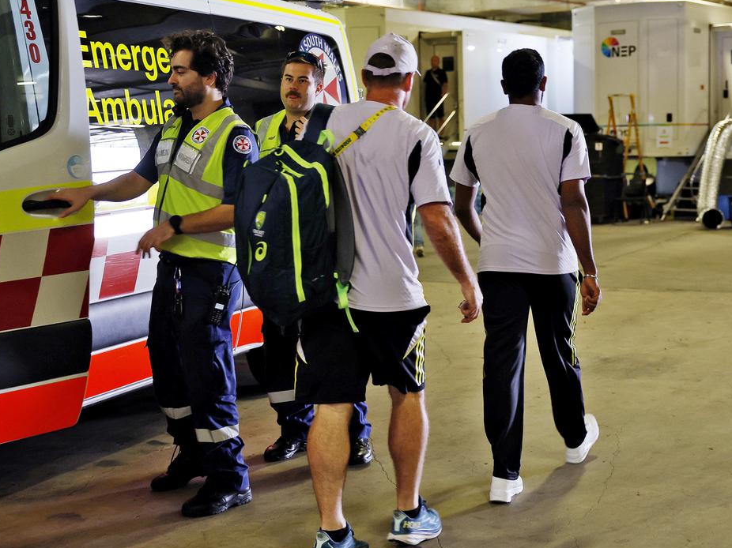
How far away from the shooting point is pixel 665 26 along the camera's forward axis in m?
14.0

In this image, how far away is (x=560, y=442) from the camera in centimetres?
416

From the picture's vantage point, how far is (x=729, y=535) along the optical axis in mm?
3163

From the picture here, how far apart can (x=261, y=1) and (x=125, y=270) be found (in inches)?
64.1

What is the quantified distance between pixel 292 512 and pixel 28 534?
0.86 m

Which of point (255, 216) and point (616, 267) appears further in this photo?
point (616, 267)

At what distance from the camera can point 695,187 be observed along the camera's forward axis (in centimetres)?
1376

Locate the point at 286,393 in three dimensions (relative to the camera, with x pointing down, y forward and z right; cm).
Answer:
(47, 400, -31)

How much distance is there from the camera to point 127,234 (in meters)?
3.76

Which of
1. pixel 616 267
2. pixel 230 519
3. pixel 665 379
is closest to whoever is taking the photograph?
pixel 230 519

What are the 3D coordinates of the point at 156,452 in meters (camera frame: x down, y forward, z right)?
(0.73, 4.16, -0.85)

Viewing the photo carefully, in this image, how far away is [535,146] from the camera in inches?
135

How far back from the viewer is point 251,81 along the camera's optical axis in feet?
15.2

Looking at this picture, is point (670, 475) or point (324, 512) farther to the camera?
point (670, 475)

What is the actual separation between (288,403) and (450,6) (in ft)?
59.2

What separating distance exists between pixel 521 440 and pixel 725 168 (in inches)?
391

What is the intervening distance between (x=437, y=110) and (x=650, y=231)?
13.7ft

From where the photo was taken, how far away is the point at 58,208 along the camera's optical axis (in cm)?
325

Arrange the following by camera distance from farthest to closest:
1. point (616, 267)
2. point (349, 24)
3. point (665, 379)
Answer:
point (349, 24) → point (616, 267) → point (665, 379)

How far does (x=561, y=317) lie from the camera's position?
11.5ft

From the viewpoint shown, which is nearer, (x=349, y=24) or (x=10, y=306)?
(x=10, y=306)

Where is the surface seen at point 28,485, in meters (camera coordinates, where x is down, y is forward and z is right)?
(0.79, 3.81, -1.26)

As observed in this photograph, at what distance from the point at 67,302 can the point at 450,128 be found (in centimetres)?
1217
